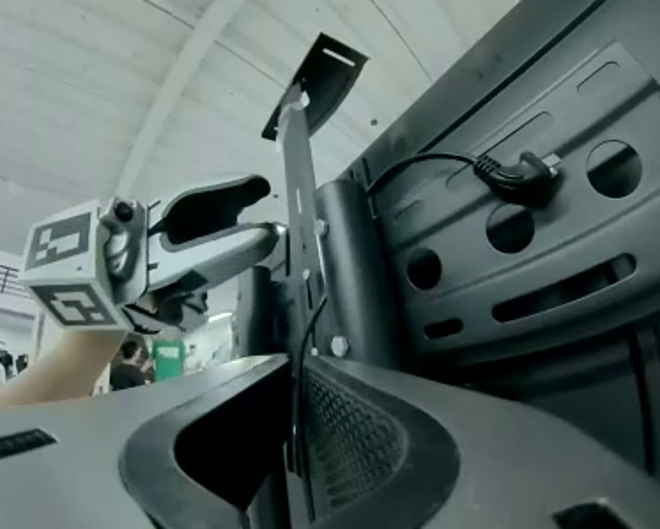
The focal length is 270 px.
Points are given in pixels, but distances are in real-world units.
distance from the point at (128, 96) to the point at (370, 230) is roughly 1.86m
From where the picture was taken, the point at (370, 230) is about 0.21m away.
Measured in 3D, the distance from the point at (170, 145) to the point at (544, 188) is 2.13m.
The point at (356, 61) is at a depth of 0.39m.
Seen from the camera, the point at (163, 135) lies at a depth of 1.52m.
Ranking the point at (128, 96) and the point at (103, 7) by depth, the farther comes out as the point at (128, 96).
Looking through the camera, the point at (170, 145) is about 1.62m away.
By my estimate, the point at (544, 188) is 0.12m from the camera.
